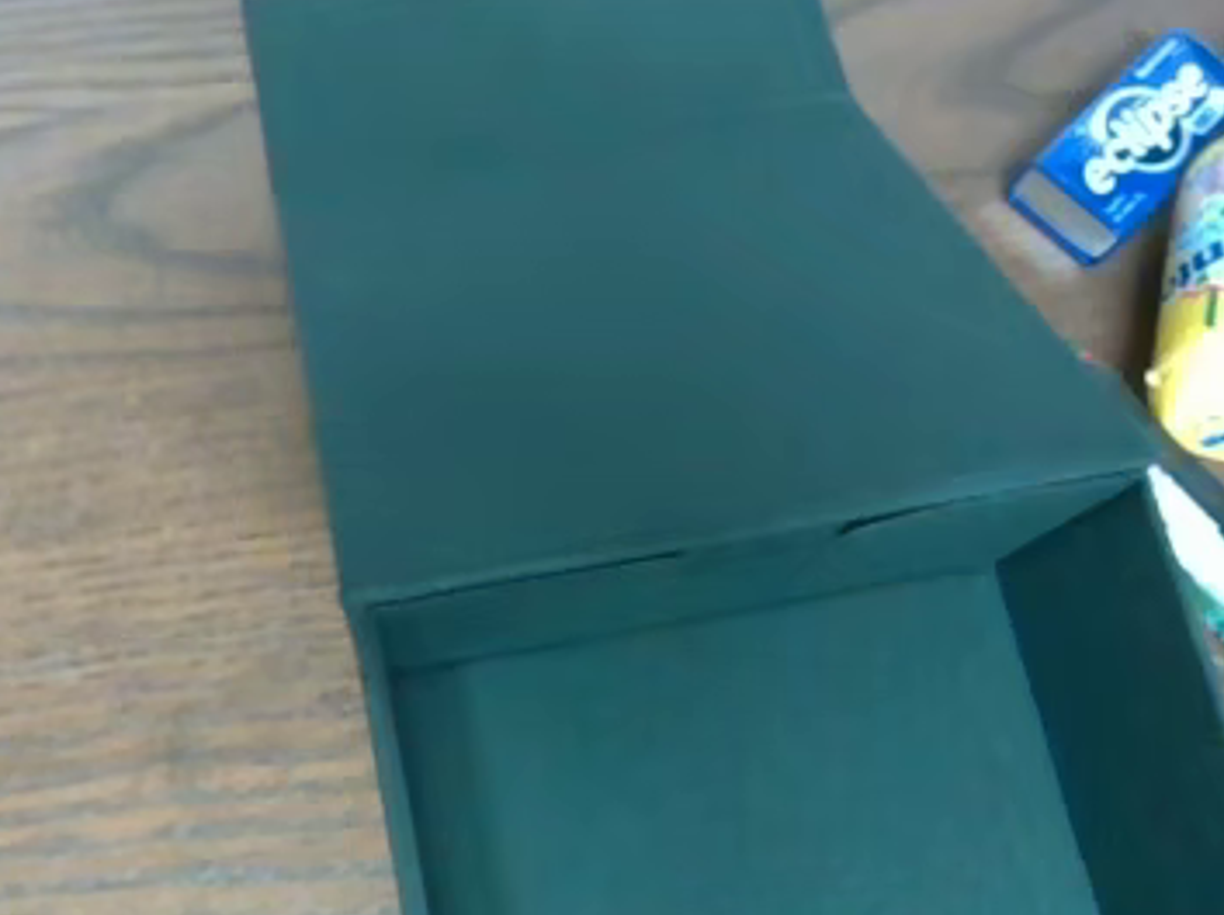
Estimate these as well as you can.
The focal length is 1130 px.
Say whether the box located at (806, 736) appears up or down from the blue packet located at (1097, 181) in the image. Answer: down
For the box located at (806, 736), the stationary target, which direction must the blue packet be moved horizontally in the image? Answer: left
Would the blue packet turn out narrow enough for fingers spreading to 5 centimeters? (Y/N) Answer: Y
